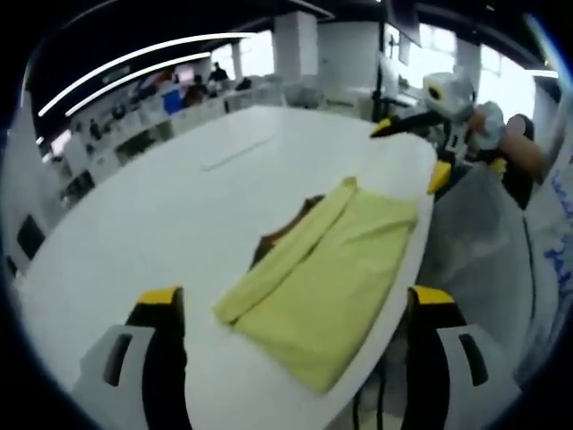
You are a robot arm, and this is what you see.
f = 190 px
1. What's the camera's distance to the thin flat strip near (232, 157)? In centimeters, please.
57.3 centimeters
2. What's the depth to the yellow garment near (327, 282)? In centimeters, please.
24.4 centimeters
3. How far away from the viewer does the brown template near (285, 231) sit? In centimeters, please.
32.8 centimeters
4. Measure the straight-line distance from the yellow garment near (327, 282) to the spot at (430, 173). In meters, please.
0.472 meters
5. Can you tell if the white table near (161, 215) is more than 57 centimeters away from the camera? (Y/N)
N
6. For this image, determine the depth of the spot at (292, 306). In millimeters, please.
221 millimeters
